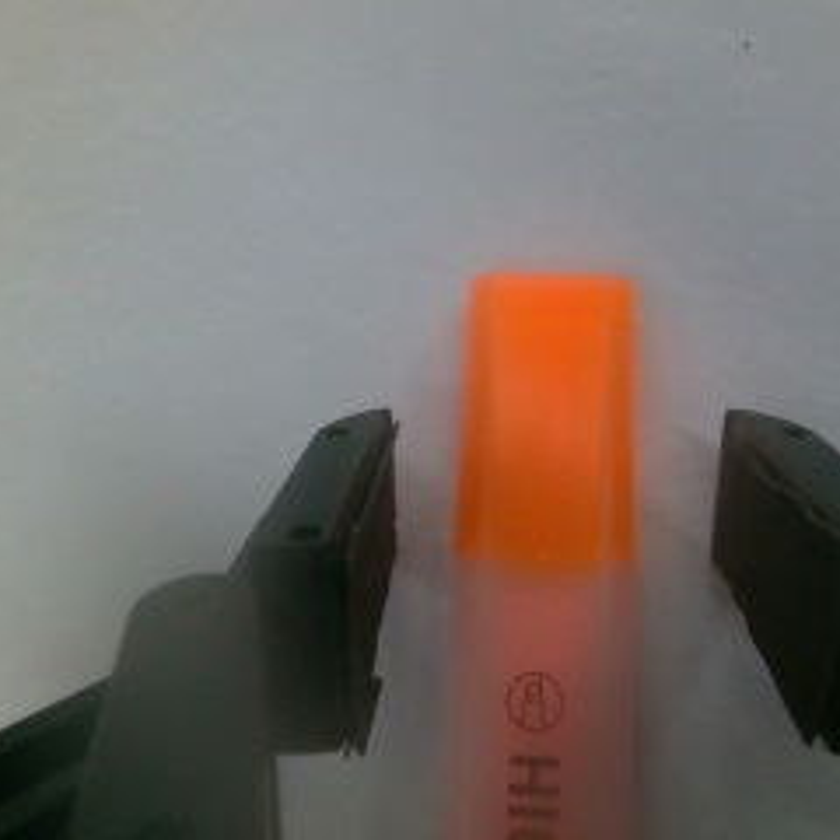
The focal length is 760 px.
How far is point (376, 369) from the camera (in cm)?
11.9
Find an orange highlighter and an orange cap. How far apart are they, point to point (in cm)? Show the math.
Orange highlighter: at (544, 645), depth ≈ 9.6 cm
Orange cap: at (547, 362), depth ≈ 10.4 cm
Difference in the image plane ≈ 3.7 cm
Depth difference = 10.4 − 9.6 = 0.8 cm
Total distance = √(difference in the image plane² + depth difference²) = √(3.7² + 0.8²) = 3.8 cm
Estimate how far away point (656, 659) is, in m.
0.109
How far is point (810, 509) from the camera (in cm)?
7.4
